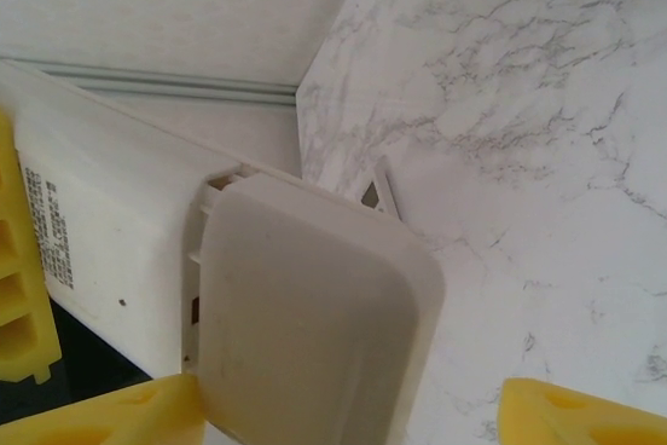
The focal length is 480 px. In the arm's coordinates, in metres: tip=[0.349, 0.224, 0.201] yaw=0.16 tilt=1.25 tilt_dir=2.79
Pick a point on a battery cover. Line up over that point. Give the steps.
Battery cover: pixel (313, 333)
Where the gripper would land: (352, 399)
Error right in the image ≈ 0.022 m (measured in the arm's xy plane; from this camera angle, the point appears left of the landing spot)
Error up in the image ≈ 0.018 m
Image right, in the arm's axes = (cos(yaw), sin(yaw)) = (cos(0.16), sin(0.16)) = (0.987, 0.159)
Image up, in the arm's axes = (-sin(yaw), cos(yaw)) = (-0.159, 0.987)
Move = error right * image right + error up * image up = 0.022 * (0.987, 0.159) + 0.018 * (-0.159, 0.987) = (0.019, 0.021) m
Goal = tip + move = (0.349, 0.224) + (0.019, 0.021) = (0.368, 0.245) m
Distance to move = sqrt(0.019^2 + 0.021^2) = 0.028 m
Lined up to begin with (within 0.02 m)? 0.028 >= 0.02, so no
